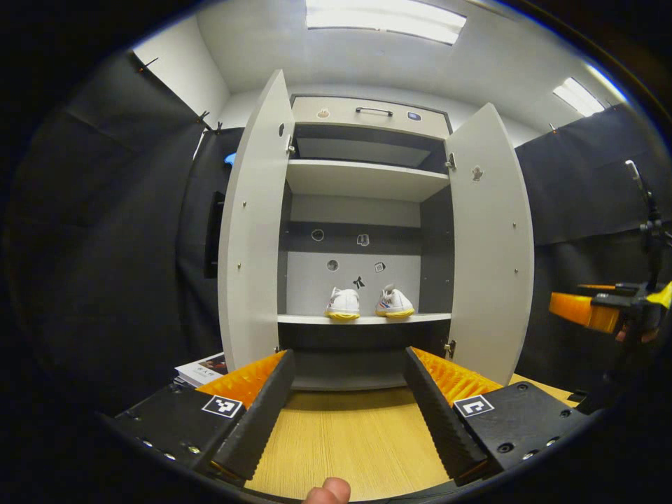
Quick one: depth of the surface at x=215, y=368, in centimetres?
53.2
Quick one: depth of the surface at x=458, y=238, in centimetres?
50.2
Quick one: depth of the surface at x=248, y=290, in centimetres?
31.7
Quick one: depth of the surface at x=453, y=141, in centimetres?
49.4
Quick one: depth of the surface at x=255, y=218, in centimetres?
34.3
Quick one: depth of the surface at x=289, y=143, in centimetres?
52.7
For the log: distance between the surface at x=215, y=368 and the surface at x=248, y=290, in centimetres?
47.2
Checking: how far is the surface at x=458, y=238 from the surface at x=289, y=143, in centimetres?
52.3
